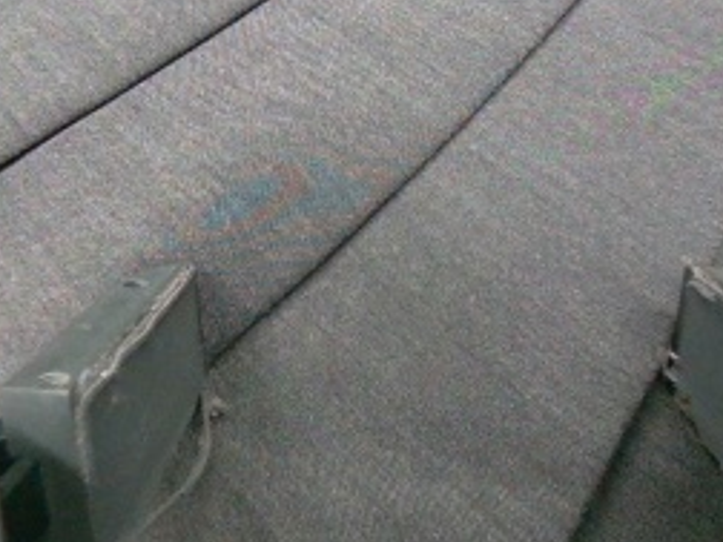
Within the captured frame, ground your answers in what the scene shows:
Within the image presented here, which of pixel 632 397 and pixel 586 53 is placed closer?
pixel 632 397

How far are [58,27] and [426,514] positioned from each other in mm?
130

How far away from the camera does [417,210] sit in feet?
0.360

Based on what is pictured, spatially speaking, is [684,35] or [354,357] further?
[684,35]

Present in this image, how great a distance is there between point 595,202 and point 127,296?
0.082 meters

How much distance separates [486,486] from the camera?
0.087 metres

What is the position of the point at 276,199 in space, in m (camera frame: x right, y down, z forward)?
(-0.015, -0.013, 0.112)

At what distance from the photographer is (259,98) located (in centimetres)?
12.9

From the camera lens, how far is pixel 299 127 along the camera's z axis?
0.409ft

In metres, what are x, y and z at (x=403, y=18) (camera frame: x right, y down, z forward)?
(0.009, -0.057, 0.139)

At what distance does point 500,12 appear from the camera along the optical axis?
138mm

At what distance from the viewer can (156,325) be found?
0.074m

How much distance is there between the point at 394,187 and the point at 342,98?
0.027 m

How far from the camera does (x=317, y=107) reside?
127mm

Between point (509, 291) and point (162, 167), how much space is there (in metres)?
0.068

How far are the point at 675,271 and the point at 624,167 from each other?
0.084 feet

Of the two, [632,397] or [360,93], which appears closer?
[632,397]

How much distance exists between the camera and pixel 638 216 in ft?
0.367

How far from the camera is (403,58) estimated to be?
13.3 centimetres

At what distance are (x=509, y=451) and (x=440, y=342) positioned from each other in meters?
0.019

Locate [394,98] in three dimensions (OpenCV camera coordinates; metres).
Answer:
(0.007, -0.035, 0.127)
